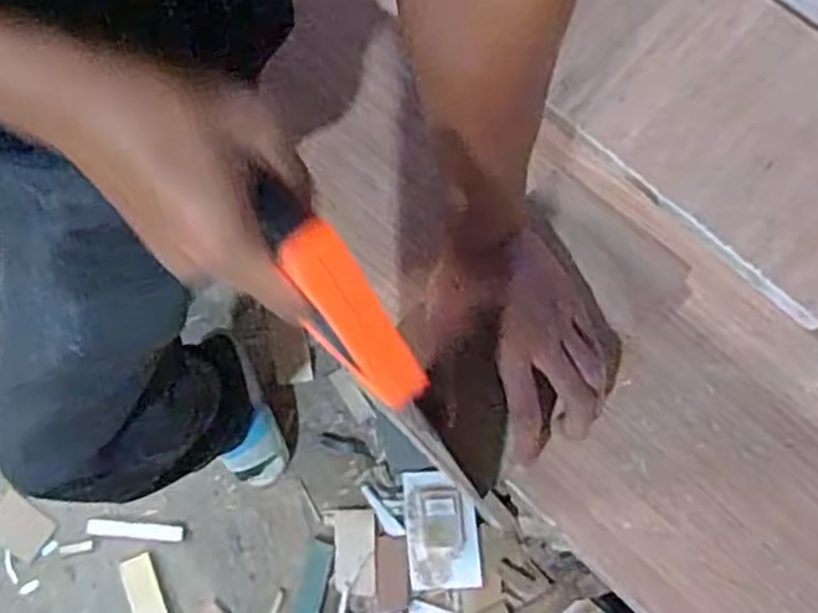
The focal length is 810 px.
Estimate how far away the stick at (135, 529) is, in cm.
126.8
